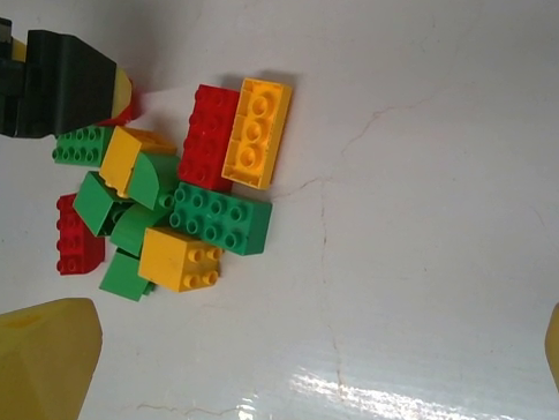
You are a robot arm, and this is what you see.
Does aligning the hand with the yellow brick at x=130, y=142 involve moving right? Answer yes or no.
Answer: No
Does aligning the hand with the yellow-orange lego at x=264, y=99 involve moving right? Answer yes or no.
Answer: No
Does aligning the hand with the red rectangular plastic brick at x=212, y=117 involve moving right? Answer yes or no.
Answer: No
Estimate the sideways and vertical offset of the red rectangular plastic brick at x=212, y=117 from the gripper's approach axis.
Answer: Left: 6.9 cm / down: 3.2 cm
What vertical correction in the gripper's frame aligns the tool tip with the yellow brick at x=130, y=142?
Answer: Down: 5.4 cm
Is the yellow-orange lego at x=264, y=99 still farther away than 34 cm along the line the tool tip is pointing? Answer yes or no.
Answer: No
